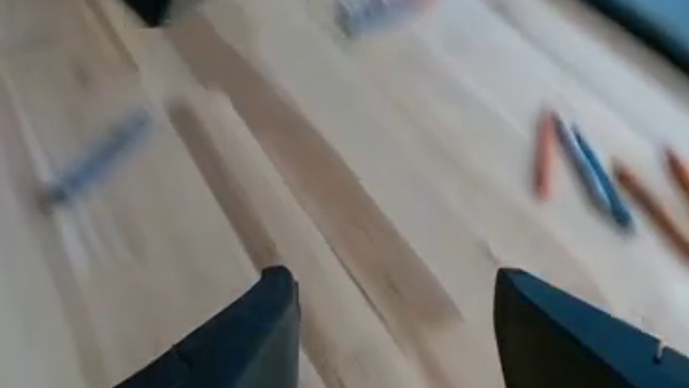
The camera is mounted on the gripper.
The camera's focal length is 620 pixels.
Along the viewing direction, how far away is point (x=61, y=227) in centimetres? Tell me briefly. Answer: 35.0 centimeters or so.
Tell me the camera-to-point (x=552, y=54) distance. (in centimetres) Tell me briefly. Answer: Roughly 52.4 centimeters.
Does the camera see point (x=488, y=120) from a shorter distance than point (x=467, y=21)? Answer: yes
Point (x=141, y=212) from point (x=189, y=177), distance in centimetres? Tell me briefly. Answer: Looks like 3.8 centimeters.
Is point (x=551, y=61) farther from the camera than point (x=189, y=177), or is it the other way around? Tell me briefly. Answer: That would be point (x=551, y=61).
